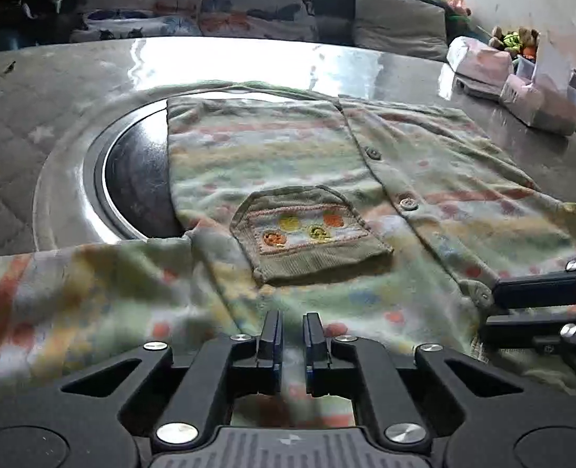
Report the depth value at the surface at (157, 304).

~16.9 cm

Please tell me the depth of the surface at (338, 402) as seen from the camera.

~14.6 cm

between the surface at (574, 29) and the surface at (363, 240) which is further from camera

the surface at (574, 29)

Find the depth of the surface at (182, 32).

~148.6 cm

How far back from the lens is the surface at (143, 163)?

~26.6 cm

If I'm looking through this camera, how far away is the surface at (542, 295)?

~17.9 cm

